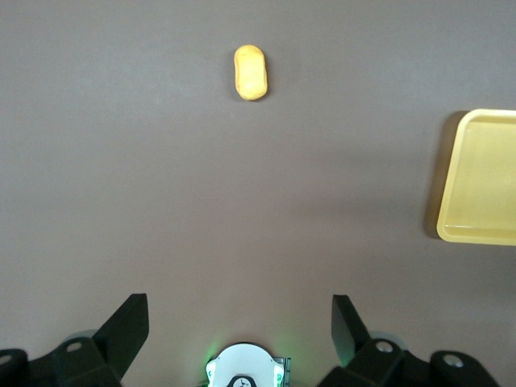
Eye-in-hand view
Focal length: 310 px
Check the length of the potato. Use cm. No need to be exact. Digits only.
9

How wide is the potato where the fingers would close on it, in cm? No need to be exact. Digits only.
6

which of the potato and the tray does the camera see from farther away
tray

